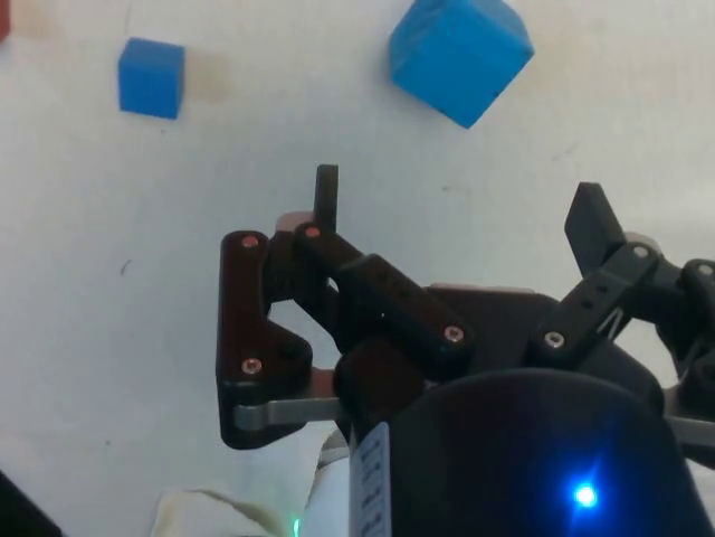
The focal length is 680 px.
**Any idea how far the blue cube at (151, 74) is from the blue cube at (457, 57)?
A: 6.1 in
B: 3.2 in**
A: 6.1 in

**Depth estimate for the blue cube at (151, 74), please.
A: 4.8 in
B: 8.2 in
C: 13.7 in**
C: 13.7 in

